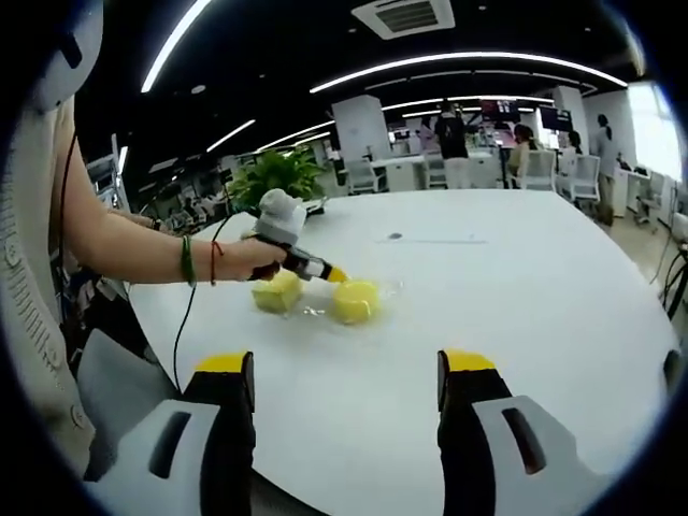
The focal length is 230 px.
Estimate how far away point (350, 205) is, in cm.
109.1
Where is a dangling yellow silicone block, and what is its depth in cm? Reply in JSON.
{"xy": [277, 295], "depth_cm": 40.6}
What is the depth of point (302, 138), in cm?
520.3
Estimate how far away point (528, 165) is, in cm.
161.9
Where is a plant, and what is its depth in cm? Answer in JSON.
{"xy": [292, 172], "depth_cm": 77.9}
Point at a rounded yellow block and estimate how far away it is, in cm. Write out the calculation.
Pixel: (357, 298)
Edge pixels: (334, 302), (378, 302)
Apparent span = 378 - 334 = 44 px
True span: about 7.1 cm
Depth = focal length * true span / apparent span = 230 * 7.1 / 44 = 37.1 cm
